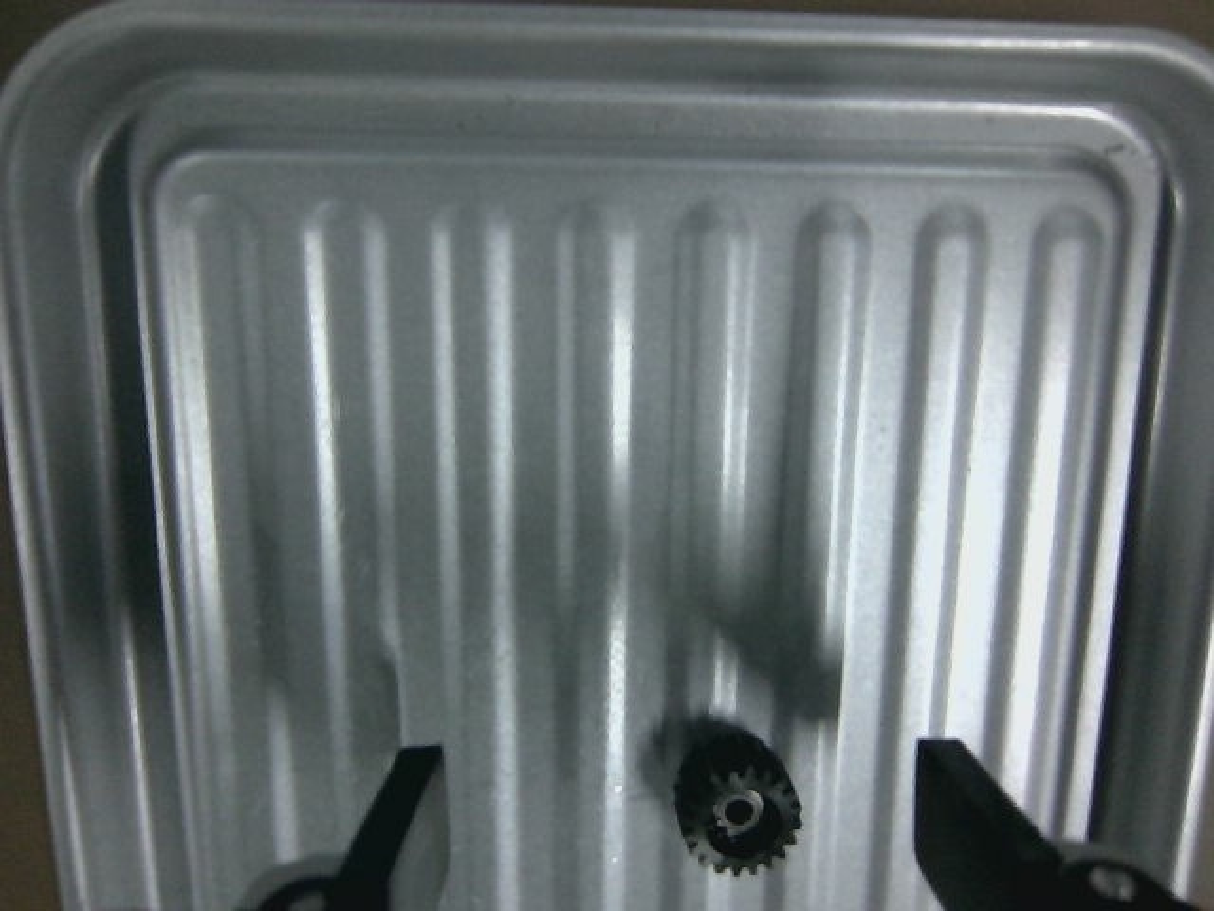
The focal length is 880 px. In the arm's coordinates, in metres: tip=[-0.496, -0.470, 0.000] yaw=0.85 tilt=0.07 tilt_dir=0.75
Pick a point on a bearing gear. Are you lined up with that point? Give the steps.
Bearing gear: pixel (735, 796)
Going straight down, the gripper lands at: (675, 771)
Offset right in the picture ≈ 0.010 m
Offset up in the picture ≈ -0.003 m
Picture right, in the arm's axes = (cos(yaw), sin(yaw)) = (cos(0.85), sin(0.85)) = (0.660, 0.751)
Picture up, in the arm's axes = (-sin(yaw), cos(yaw)) = (-0.751, 0.660)
Move = offset right × picture right + offset up × picture up = 0.010 × (0.660, 0.751) + (-0.003) × (-0.751, 0.660) = (0.009, 0.006) m
New position = tip + move = (-0.496, -0.470) + (0.009, 0.006) = (-0.487, -0.464) m
Length of the move = √(0.009² + 0.006²) = 0.011 m
Lined up (within 0.02 m)? 0.011 < 0.02, so yes
